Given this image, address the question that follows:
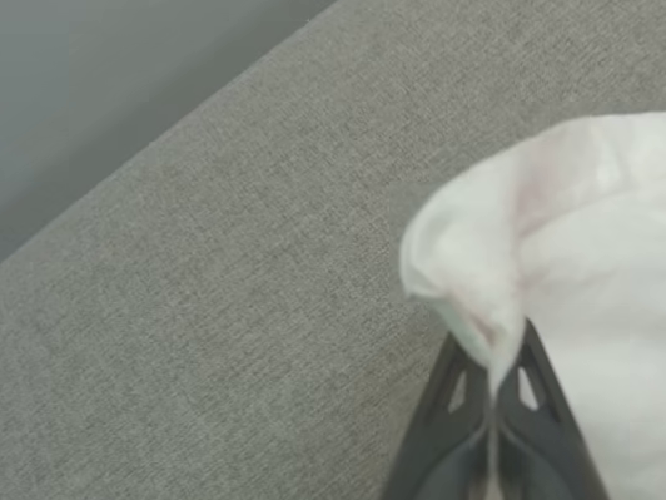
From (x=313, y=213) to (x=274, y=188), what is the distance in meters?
0.019

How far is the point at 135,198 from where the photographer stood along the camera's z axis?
0.243 m

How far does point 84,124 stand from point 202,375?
32.5 centimetres

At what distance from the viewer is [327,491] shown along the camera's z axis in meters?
0.176

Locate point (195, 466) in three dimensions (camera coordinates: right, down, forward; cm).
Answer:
(-4.0, 6.5, 19.2)

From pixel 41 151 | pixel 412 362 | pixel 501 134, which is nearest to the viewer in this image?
pixel 412 362

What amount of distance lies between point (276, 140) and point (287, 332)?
2.91 inches

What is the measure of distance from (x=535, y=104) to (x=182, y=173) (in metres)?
0.129

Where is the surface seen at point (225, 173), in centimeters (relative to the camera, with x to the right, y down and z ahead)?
(-3.7, -2.7, 23.4)

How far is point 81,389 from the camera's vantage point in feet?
0.706

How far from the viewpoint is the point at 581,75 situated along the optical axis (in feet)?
0.666

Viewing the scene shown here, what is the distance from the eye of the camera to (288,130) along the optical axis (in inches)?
9.18

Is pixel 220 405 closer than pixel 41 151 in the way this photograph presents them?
Yes

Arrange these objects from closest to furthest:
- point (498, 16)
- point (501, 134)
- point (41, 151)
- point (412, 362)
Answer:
point (412, 362) < point (501, 134) < point (498, 16) < point (41, 151)

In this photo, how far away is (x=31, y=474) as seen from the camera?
0.209 meters

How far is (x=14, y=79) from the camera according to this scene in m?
0.429

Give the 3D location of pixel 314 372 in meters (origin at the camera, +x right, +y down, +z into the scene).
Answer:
(-0.005, 0.038, 0.191)

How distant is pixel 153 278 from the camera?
0.224 m

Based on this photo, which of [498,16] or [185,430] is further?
[498,16]

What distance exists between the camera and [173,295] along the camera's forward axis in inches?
8.59

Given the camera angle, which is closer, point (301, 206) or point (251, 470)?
point (251, 470)

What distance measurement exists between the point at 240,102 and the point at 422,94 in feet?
0.232

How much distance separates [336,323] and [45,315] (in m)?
0.105
